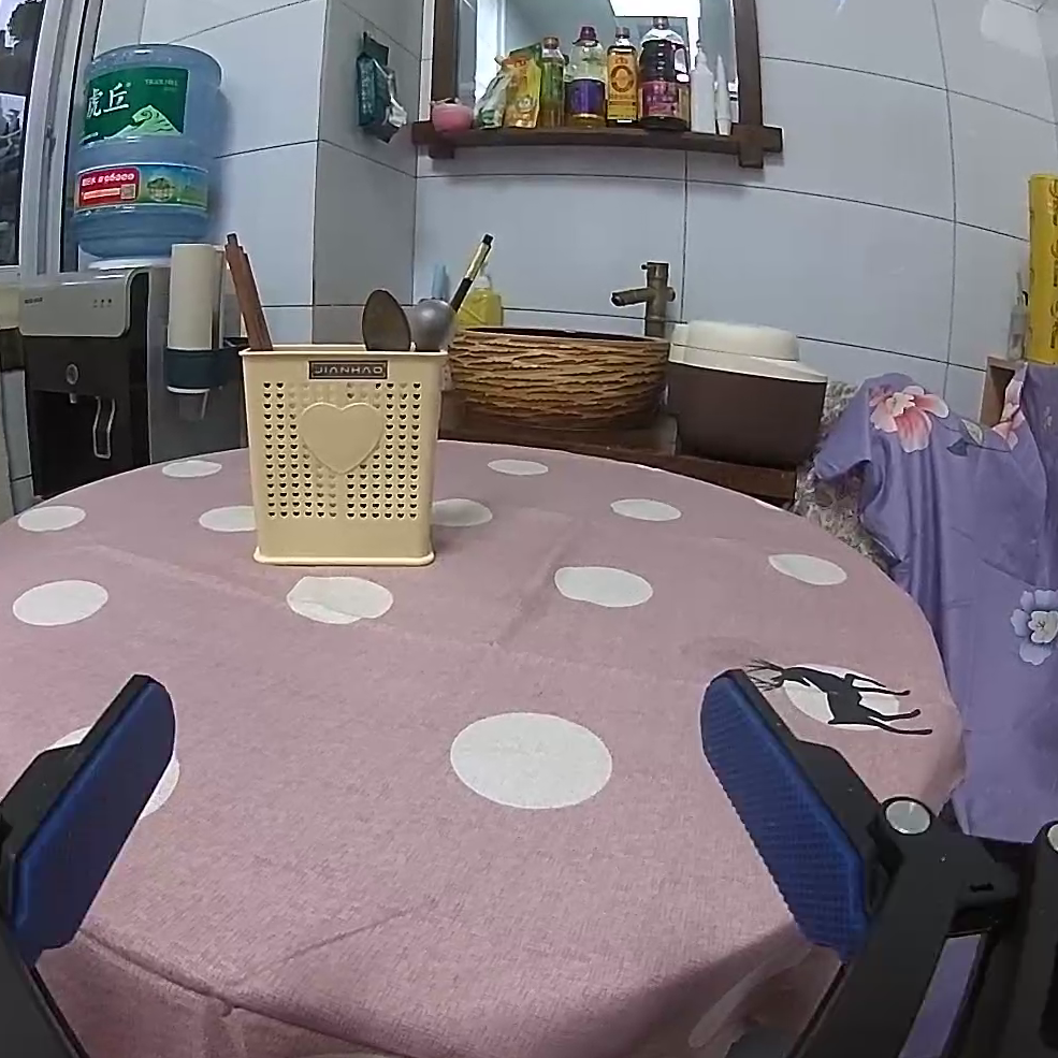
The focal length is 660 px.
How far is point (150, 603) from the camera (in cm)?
40.1
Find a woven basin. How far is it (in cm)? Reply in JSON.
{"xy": [560, 373], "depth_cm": 94.5}
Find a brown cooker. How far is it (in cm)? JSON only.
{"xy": [742, 394], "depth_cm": 79.0}
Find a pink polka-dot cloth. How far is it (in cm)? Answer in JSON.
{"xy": [436, 657], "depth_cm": 35.9}
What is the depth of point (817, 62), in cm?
97.6
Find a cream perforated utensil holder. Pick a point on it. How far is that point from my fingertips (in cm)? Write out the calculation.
Where the fingertips would meet: at (441, 672), depth ≈ 12.9 cm
Cream perforated utensil holder: at (345, 469), depth ≈ 46.0 cm
Ahead = object depth - fingertip depth = 46.0 - 12.9 = 33.1 cm
Right of the fingertips ≈ -6.5 cm
Down from the fingertips ≈ -5.1 cm
Distance = √(ahead² + right² + down²) = √(33.1² + (-6.5)² + (-5.1)²) = 34.1 cm
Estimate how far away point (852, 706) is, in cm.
29.7
